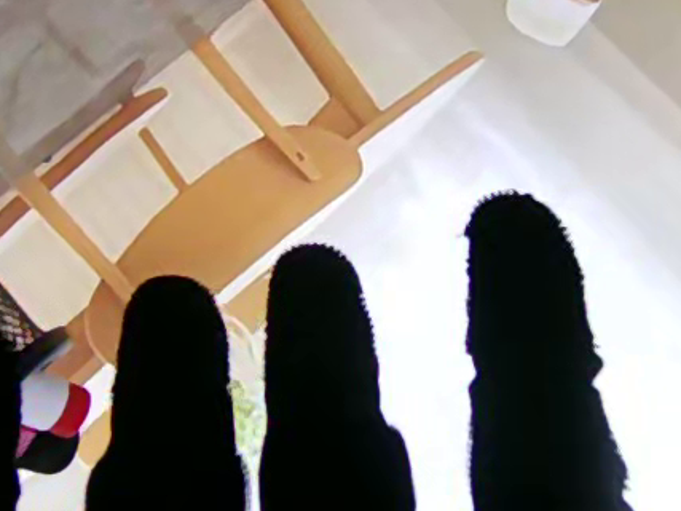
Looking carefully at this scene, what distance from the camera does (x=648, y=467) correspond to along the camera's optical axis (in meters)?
0.451

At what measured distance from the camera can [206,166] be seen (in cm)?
48.2

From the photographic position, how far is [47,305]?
0.481m

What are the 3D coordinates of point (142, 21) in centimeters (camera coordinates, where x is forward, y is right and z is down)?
(38.8, -8.8, -10.5)

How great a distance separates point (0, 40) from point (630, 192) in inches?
13.06

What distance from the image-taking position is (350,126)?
48.2cm

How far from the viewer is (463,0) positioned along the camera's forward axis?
0.500m

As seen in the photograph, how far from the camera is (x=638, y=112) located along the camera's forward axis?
1.590 ft

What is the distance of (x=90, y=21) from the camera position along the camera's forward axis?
34.1 centimetres

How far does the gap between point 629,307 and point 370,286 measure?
0.139 m

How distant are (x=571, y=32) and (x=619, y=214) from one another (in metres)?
0.111

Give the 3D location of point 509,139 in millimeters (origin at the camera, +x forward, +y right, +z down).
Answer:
(482, 95, -65)

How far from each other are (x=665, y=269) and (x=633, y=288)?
0.069 feet

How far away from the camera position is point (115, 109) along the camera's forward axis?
0.489m

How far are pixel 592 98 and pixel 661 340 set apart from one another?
0.140m

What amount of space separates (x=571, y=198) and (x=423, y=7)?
14.0 cm

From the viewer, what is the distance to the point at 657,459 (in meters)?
0.451

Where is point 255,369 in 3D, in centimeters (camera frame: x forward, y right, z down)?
(46.0, -4.3, 5.9)
